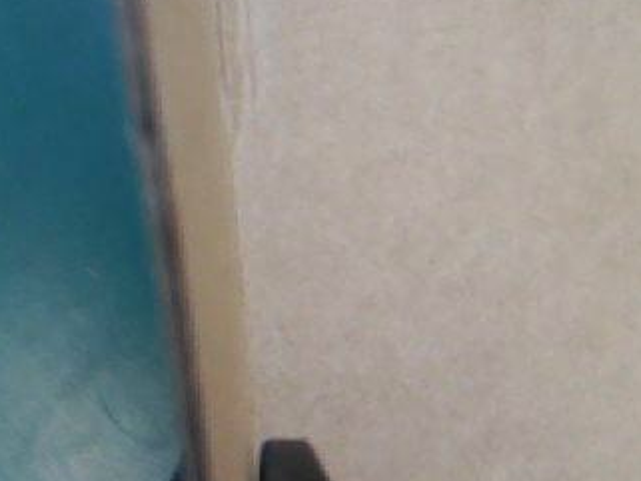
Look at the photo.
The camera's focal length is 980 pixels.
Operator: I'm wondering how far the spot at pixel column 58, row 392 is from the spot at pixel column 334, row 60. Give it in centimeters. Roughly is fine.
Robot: My estimate is 12 centimeters.
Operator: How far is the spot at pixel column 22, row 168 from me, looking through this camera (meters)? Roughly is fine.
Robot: 0.26 meters.
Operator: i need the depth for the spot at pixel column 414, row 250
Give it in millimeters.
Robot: 252 millimeters, roughly.
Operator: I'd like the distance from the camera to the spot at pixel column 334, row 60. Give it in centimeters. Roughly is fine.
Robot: I'd estimate 25 centimeters.
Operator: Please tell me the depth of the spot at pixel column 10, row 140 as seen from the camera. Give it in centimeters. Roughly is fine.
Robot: That's 26 centimeters.
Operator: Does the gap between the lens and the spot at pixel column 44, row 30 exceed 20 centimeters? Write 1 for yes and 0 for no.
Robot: 1
